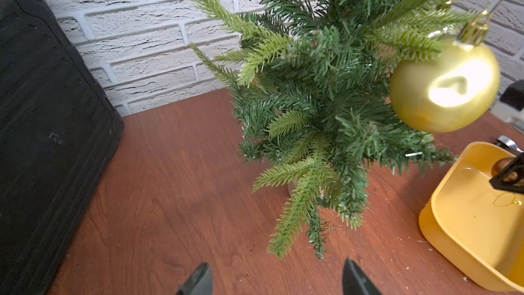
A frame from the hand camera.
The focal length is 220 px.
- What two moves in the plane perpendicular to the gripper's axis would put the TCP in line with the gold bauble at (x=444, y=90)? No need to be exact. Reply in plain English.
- Aligning the claw with the gold bauble at (x=444, y=90) in the tool frame takes 0.09 m right and 0.06 m up.
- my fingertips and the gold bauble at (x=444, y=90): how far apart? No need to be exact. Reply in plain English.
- The distance from the fingertips to the gold bauble at (x=444, y=90) is 0.12 m.
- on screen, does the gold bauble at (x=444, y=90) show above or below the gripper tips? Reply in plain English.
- The gold bauble at (x=444, y=90) appears above the gripper tips in the camera image.
